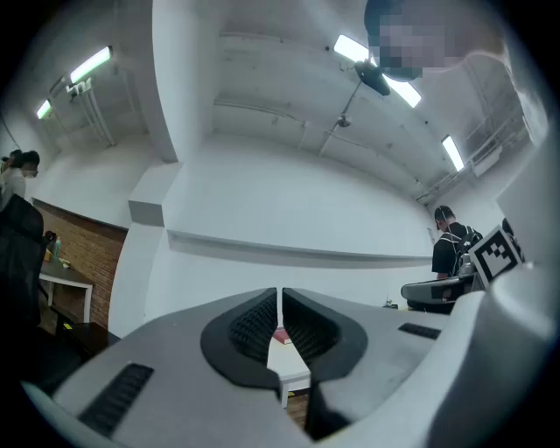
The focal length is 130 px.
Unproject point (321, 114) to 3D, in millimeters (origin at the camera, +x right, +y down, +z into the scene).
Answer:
(658, -1694, 1634)

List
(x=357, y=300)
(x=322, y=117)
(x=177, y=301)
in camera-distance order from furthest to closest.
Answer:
1. (x=322, y=117)
2. (x=357, y=300)
3. (x=177, y=301)

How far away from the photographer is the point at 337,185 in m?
1.827

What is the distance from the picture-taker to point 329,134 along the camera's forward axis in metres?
1.714

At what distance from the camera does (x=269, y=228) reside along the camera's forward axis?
1.249 meters

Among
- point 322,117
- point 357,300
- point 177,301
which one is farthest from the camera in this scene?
point 322,117

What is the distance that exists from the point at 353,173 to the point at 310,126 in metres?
1.155

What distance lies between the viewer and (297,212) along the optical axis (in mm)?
1419

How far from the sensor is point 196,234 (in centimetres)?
106.7

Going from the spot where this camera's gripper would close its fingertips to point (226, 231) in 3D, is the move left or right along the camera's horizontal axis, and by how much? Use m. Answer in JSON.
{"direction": "left", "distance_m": 0.474}

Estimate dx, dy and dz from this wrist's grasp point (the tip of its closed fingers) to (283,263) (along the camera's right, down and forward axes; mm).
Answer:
(44, 345, 1185)

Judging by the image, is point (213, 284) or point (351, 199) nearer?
point (213, 284)

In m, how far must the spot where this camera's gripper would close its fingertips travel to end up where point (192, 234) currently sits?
1.210

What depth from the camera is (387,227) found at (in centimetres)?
175.7

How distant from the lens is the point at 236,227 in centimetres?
117.2

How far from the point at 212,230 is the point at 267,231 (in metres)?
0.500

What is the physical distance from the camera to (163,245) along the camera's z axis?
0.945m

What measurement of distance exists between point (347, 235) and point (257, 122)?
6.545ft

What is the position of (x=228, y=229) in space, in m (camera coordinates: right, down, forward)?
(-0.447, 0.049, 1.142)

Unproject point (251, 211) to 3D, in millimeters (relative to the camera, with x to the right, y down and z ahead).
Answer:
(-267, -128, 1283)

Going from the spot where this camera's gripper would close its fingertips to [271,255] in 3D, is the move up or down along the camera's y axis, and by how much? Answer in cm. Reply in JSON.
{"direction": "down", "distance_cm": 25.7}

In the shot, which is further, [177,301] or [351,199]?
[351,199]

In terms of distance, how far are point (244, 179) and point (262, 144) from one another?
2.691 feet

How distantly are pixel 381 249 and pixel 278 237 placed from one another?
1.432 metres

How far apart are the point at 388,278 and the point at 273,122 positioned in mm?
2859

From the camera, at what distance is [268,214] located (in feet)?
4.301
